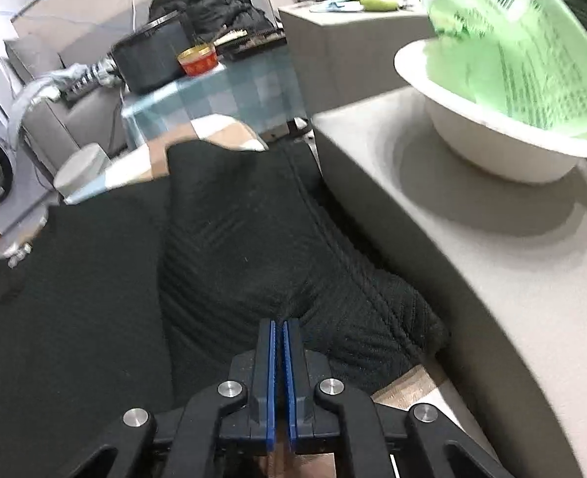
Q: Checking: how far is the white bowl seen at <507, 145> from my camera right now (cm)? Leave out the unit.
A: 10.4
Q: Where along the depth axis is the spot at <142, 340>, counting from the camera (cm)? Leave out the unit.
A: 16.3
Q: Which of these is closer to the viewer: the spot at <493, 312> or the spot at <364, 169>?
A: spot at <493, 312>
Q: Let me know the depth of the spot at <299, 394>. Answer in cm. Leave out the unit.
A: 7.5
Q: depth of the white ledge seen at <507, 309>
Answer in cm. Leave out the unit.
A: 9.4
